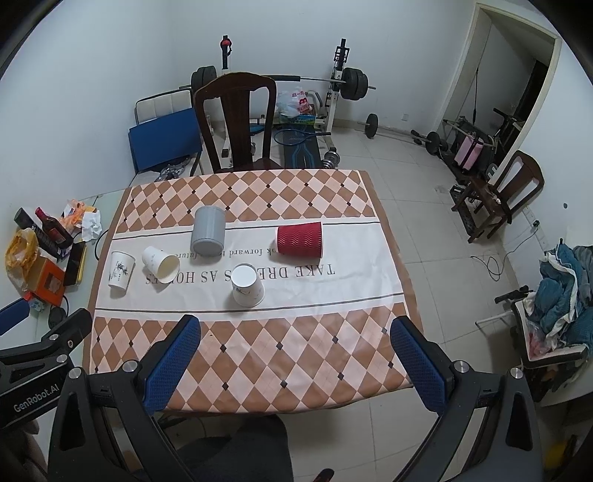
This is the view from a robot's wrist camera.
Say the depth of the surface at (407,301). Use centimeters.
51.8 centimeters
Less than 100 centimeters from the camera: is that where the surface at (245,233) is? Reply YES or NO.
YES
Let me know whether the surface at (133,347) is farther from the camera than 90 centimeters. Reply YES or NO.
NO
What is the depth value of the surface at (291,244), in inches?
20.4 inches
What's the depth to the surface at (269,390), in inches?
15.7 inches
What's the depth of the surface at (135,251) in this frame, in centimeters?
53.5 centimeters
